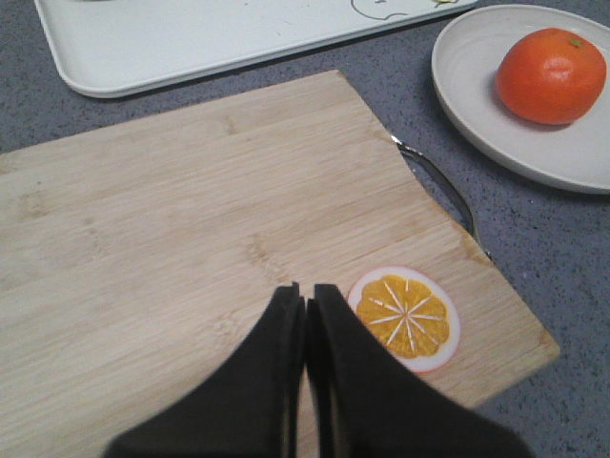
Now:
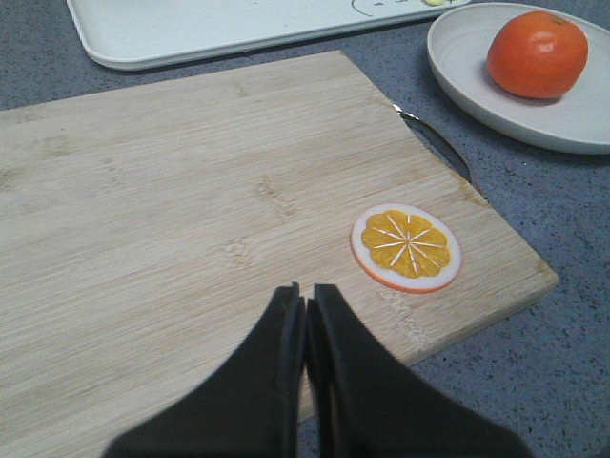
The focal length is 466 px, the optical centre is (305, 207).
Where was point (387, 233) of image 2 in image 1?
[384, 304]
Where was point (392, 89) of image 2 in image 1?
[392, 112]
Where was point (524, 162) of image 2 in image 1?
[530, 200]
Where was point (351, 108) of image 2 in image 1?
[348, 144]
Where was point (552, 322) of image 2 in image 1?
[551, 395]
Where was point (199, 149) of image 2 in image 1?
[186, 202]
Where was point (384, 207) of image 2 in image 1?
[381, 272]
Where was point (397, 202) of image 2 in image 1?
[396, 264]
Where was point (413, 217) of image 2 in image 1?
[411, 283]
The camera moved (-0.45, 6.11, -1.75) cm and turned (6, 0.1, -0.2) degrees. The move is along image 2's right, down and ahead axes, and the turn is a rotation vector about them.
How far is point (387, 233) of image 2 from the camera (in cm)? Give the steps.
In image 1: (384, 304)
Lens distortion: small
Corrected for the turn = (384, 304) rotated by (-6, -0.1, 0.2) degrees = (385, 356)
Disparity in y = 356 - 233 = 123 px
Pixels from centre = 356 - 207 = 149 px
Depth = (focal length * move down - pixels from centre * move ahead) / disparity = (466 * 6.11 - 149 * (-1.75)) / 123 = (2847.26 - (-260.75)) / 123 = 3108.01 / 123 = 25.3 cm
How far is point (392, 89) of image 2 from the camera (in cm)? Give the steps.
In image 1: (392, 112)
Lens distortion: small
Corrected for the turn = (392, 112) rotated by (-6, -0.1, 0.2) degrees = (390, 162)
Disparity in y = 162 - 89 = 73 px
Pixels from centre = 162 - 207 = -45 px
Depth = (focal length * move down - pixels from centre * move ahead) / disparity = (466 * 6.11 - (-45) * (-1.75)) / 73 = (2847.26 - 78.75) / 73 = 2768.51 / 73 = 37.9 cm
